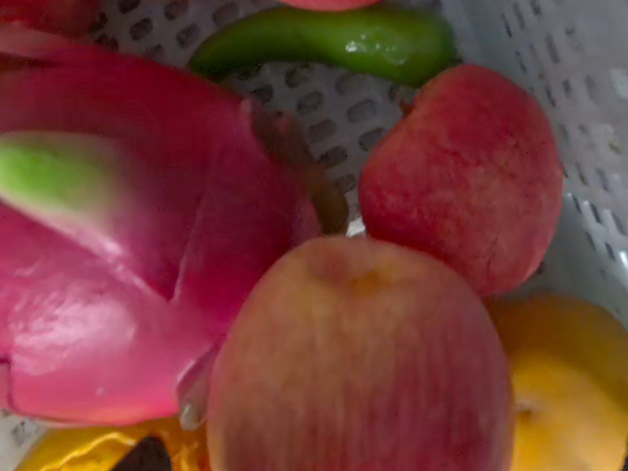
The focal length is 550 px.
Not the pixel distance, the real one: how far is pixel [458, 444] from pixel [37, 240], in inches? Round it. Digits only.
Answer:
4
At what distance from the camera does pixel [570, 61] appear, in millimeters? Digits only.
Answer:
106
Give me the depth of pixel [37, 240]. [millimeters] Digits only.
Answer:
122
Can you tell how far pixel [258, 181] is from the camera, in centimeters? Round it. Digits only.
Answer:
14
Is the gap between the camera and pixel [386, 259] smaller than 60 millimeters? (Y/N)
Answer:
N
